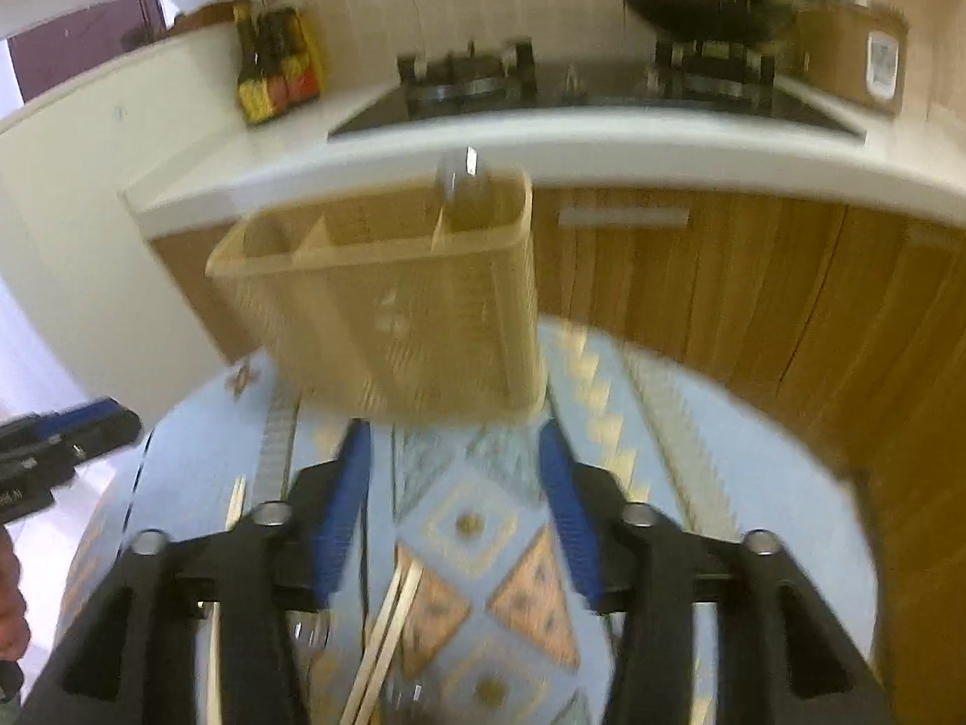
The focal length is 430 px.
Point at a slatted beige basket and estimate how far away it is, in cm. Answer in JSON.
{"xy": [390, 313], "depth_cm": 22.3}
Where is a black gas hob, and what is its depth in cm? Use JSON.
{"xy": [457, 85], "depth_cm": 58.3}
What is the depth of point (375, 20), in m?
0.79
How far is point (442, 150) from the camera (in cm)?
40.7
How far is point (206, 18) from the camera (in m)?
0.62
